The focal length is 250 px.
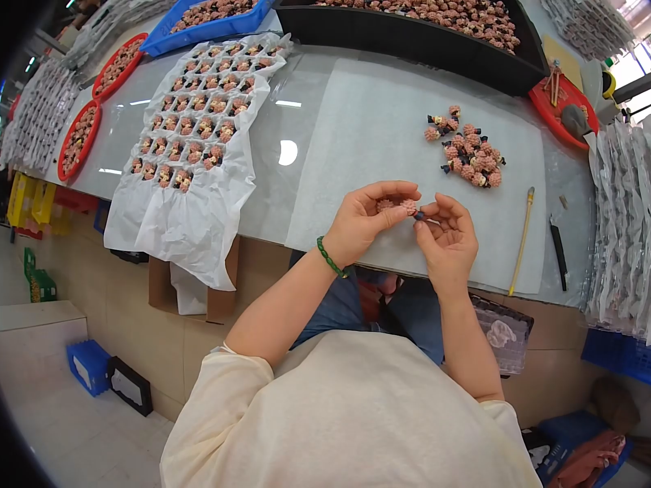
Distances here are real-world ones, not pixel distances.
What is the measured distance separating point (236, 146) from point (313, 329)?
360mm

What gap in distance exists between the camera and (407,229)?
1.043 feet

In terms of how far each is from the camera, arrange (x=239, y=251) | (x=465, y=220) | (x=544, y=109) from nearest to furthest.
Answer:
(x=465, y=220) → (x=544, y=109) → (x=239, y=251)

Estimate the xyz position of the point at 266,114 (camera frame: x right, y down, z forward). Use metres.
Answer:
(-0.099, -0.205, 0.355)

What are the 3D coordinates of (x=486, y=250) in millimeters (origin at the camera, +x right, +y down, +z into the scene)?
(228, 9, 304)

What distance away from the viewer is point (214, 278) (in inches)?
12.53

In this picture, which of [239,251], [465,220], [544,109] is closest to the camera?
[465,220]

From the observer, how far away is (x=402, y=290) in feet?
1.745

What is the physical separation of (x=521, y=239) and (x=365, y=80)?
1.165ft

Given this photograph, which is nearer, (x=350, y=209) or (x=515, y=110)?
(x=350, y=209)

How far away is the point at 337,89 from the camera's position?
34.6 centimetres

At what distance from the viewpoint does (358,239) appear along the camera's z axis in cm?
26.6

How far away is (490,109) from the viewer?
1.048 feet

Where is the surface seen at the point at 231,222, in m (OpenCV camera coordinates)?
(-0.120, -0.027, 0.303)

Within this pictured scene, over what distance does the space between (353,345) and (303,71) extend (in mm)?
441

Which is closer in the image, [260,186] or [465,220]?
[465,220]

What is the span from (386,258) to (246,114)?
28.0 cm

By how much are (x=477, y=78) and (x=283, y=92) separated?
0.352 meters

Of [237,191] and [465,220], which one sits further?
[237,191]

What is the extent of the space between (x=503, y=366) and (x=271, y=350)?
3.344 feet

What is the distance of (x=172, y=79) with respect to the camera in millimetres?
351

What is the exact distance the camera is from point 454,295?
0.851 ft

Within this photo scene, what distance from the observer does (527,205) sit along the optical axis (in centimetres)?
29.5
